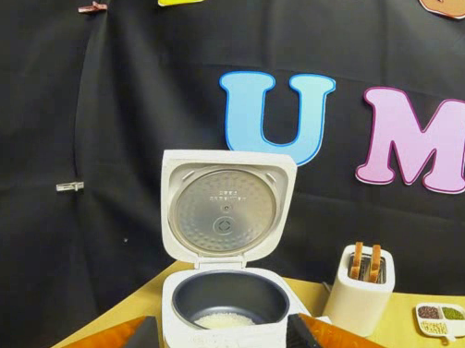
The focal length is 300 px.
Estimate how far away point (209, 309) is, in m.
0.567
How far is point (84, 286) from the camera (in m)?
1.042
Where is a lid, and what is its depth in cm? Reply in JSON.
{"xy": [227, 187], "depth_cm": 53.1}
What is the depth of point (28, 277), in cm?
80.9
